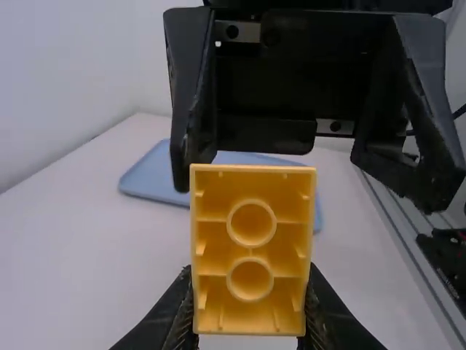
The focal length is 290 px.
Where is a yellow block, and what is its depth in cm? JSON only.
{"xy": [250, 246], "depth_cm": 7.6}
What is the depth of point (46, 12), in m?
0.495
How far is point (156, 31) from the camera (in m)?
0.774
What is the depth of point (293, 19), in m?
0.120
